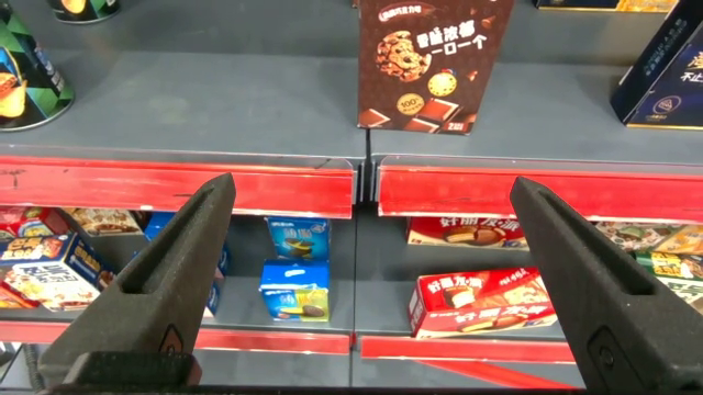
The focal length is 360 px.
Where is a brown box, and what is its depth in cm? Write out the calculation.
Position in the image: (431, 38)
Edge pixels: (360, 65), (491, 67)
Size in the image = sqrt((491 - 360)**2 + (67 - 65)**2) = 131 px
True size ~ 9.1 cm
Depth = focal length * true size / size in the image = 360 * 9.1 / 131 = 25.0 cm
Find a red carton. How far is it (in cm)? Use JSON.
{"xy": [472, 302], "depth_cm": 50.1}
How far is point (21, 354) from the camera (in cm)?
97.0
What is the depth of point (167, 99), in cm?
31.7
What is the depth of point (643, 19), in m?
0.420
